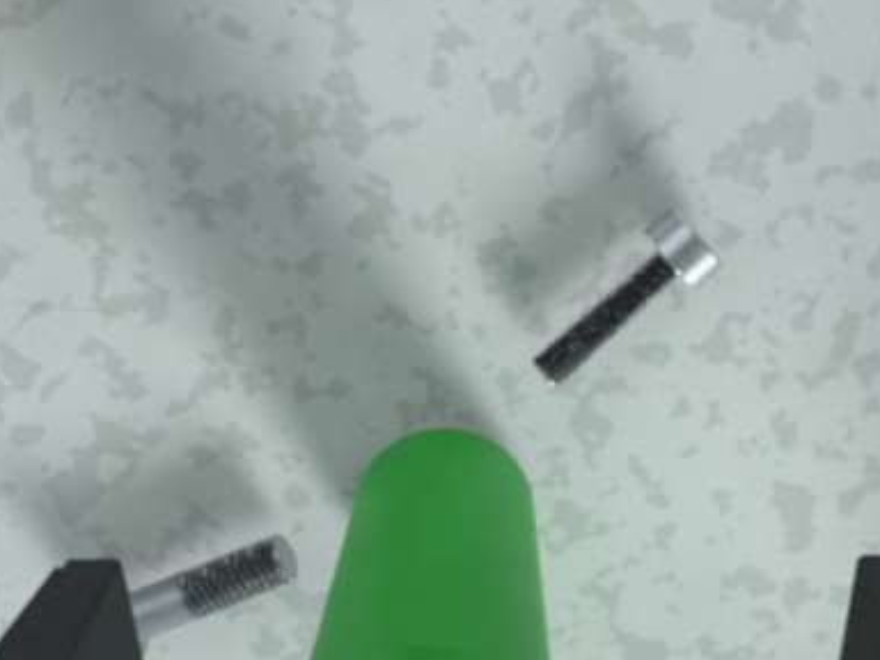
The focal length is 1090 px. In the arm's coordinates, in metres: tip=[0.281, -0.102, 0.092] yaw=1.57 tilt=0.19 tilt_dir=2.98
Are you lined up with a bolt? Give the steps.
Bolt: pixel (631, 296)
Where the gripper would land: (490, 464)
Gap right in the image ≈ 0.020 m
Gap up in the image ≈ 0.028 m
Image right, in the arm's axes = (cos(yaw), sin(yaw)) = (cos(1.57), sin(1.57)) = (0.001, 1.000)
Image up, in the arm's axes = (-sin(yaw), cos(yaw)) = (-1.000, 0.001)
Move = gap right × image right + gap up × image up = 0.020 × (0.001, 1.000) + 0.028 × (-1.000, 0.001) = (-0.028, 0.020) m
New position = tip + move = (0.281, -0.102) + (-0.028, 0.020) = (0.253, -0.082) m
Length of the move = √((-0.028)² + 0.020²) = 0.034 m
Lined up (within 0.02 m)? 0.034 ≥ 0.02, so no
